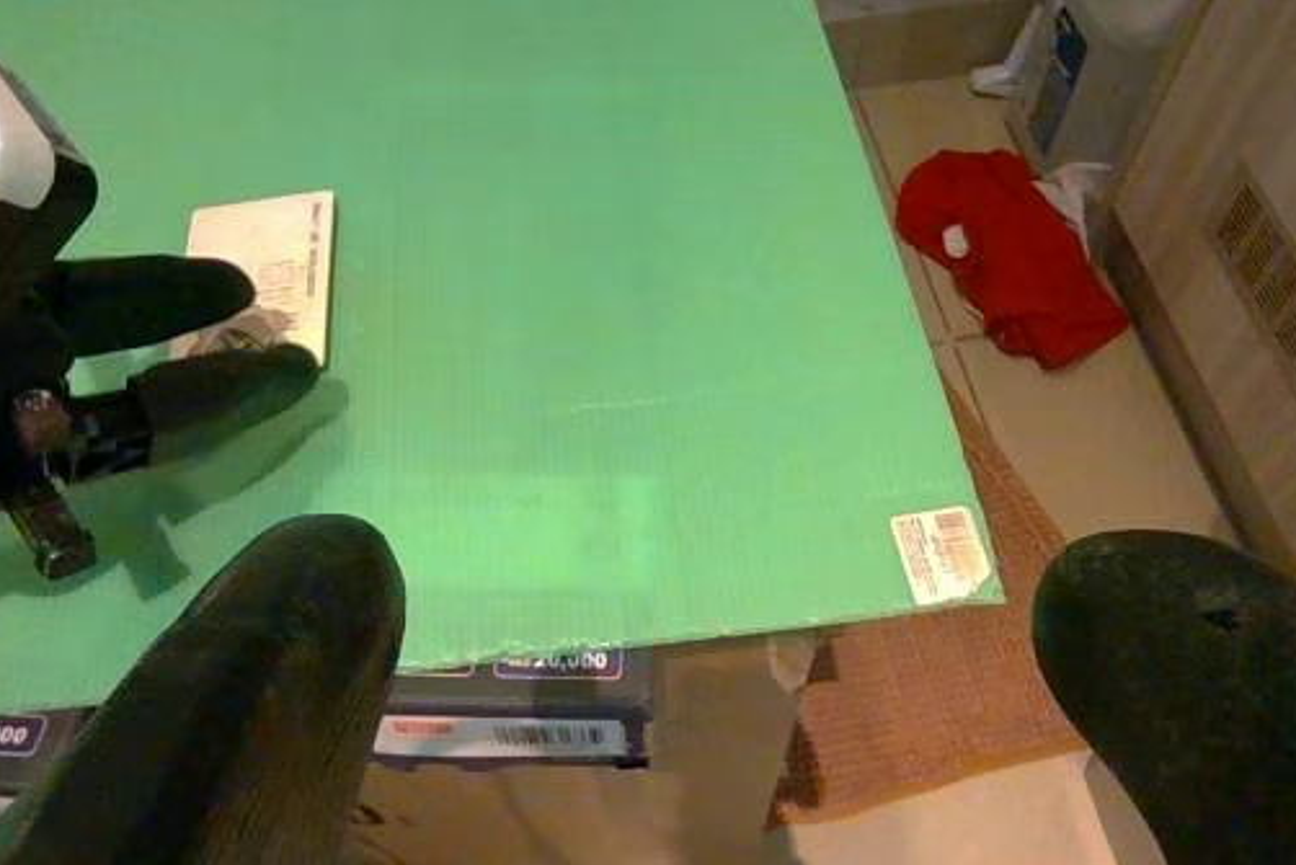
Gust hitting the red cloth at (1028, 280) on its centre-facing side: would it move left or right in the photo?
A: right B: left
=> A
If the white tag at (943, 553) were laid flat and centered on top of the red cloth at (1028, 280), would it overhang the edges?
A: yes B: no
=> B
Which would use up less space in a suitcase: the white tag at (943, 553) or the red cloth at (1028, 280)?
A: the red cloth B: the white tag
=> B
